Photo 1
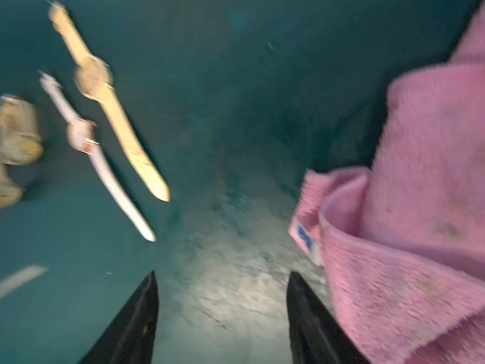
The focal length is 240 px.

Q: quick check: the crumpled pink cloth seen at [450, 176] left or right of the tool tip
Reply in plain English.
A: Measured against the claw, the crumpled pink cloth seen at [450, 176] lies right.
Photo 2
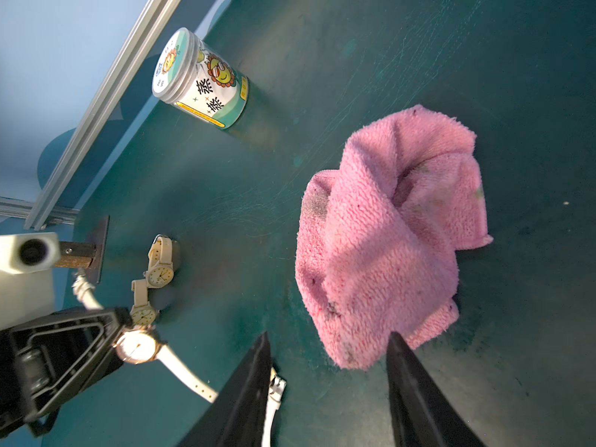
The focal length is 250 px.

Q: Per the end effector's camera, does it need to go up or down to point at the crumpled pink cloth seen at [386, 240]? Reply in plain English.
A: In this camera frame, the fingers aim at the crumpled pink cloth seen at [386, 240] once they move up.
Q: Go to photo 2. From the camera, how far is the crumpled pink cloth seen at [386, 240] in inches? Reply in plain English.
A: As far as I can tell, the crumpled pink cloth seen at [386, 240] is 4.6 inches from the camera.
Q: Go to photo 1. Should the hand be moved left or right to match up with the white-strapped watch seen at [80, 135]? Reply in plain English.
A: With respect to the fingers, the white-strapped watch seen at [80, 135] is located on the left.
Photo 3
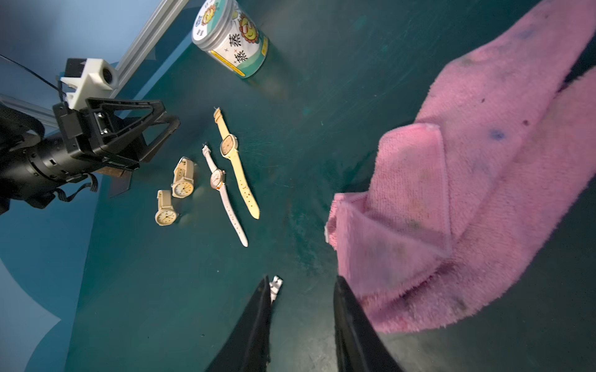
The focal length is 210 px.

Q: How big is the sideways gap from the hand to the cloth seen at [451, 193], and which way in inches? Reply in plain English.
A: The arm's lateral step to align the jaws with the cloth seen at [451, 193] is 4.3 inches right.
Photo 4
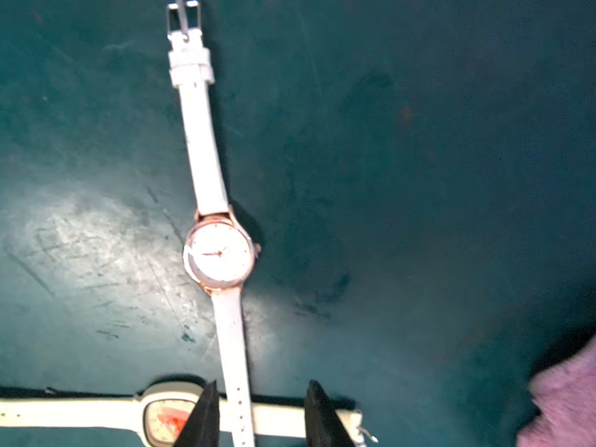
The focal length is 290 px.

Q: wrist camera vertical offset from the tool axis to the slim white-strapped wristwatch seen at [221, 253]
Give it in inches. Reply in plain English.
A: In the wrist camera image, the vertical offset of the slim white-strapped wristwatch seen at [221, 253] from the gripper's pointing line is 1.2 inches up.
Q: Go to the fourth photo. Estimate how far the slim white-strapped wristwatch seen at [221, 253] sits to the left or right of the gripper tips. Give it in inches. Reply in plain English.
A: For the fingers to line up with the slim white-strapped wristwatch seen at [221, 253], the hand should shift 0.6 inches left.
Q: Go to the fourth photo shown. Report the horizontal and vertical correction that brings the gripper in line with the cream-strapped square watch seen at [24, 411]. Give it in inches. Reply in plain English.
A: In the plane normal to the approach direction, the tool must move to align with the cream-strapped square watch seen at [24, 411] by 4.5 inches left and 1.8 inches down.
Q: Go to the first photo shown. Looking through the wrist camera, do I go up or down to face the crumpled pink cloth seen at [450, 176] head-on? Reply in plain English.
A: In the wrist camera image, pointing straight at the crumpled pink cloth seen at [450, 176] requires the gripper to move up.
